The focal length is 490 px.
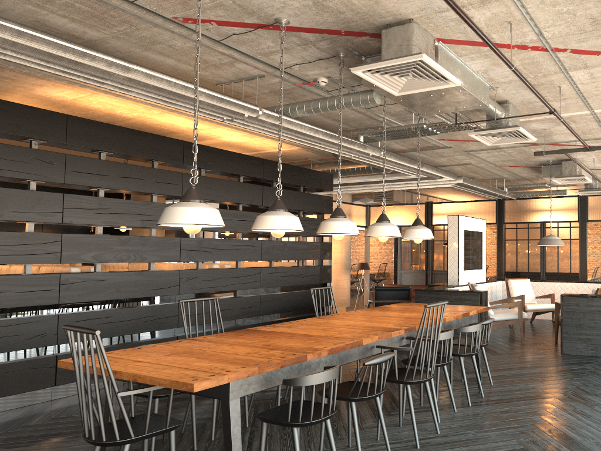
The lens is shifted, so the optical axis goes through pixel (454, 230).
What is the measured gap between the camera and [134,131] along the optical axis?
532 centimetres

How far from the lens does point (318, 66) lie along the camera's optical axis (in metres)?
4.45

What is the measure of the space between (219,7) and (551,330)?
7.36m

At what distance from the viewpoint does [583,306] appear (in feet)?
22.2

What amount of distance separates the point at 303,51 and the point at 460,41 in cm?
134

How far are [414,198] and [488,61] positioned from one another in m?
9.17

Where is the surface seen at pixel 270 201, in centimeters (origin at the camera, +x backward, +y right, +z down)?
(-703, -267, -42)

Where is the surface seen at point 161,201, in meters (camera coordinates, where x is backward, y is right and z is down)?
(-8.23, -4.96, -0.49)

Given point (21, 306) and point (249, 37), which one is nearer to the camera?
point (249, 37)

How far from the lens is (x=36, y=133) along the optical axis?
14.8 feet

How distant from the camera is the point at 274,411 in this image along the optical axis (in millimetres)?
2887

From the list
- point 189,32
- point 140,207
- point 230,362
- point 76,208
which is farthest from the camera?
point 140,207

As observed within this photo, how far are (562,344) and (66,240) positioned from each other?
5880 millimetres

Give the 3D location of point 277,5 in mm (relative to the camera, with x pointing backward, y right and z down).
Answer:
(-3360, -1230, -1547)

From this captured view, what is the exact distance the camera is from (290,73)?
15.1 ft

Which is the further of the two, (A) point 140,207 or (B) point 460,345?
(A) point 140,207

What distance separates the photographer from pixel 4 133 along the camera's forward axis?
431 cm

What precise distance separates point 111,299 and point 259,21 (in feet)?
11.3

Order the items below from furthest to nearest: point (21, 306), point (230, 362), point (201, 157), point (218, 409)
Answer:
point (201, 157) > point (21, 306) > point (218, 409) > point (230, 362)

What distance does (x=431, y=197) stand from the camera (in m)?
14.2

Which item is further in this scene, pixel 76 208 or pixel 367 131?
pixel 367 131

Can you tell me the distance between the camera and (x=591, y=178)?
997 centimetres

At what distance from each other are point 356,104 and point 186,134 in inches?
144
